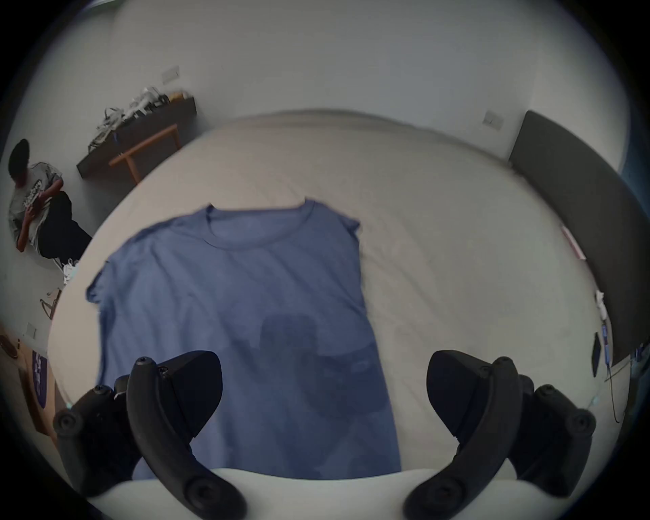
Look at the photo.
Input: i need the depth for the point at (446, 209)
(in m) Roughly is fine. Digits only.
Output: 0.35
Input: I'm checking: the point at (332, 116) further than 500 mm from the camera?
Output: yes
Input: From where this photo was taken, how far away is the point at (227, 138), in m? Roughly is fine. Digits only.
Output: 0.62
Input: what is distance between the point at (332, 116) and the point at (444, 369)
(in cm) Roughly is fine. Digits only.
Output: 108
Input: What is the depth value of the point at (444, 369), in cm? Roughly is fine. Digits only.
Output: 7
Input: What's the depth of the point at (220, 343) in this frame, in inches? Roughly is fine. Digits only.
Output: 7
